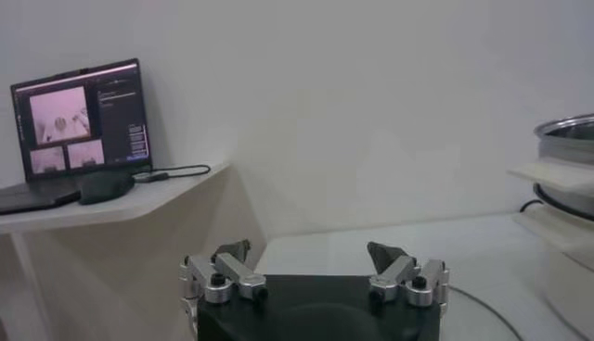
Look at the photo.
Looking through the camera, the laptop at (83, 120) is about 70 cm away.
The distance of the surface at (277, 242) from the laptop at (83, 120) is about 53 cm.
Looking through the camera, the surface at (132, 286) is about 81 cm away.
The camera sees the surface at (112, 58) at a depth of 71 cm.
